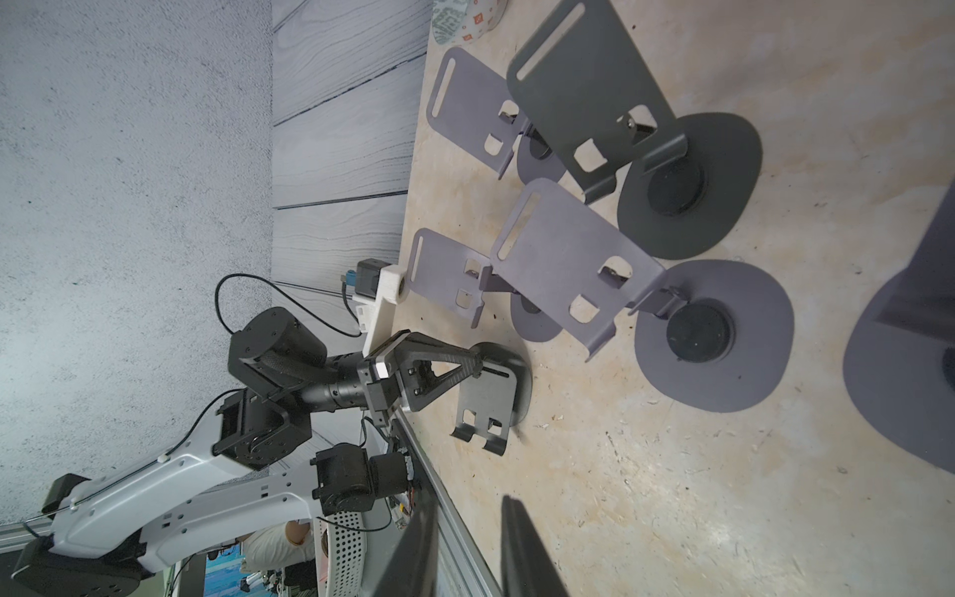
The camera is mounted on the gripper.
Q1. How long is a straight line from the fingertips to the slotted plate located at (491, 398)?
1: 14.0 centimetres
2: 24.5 centimetres
A1. 2: 24.5 centimetres

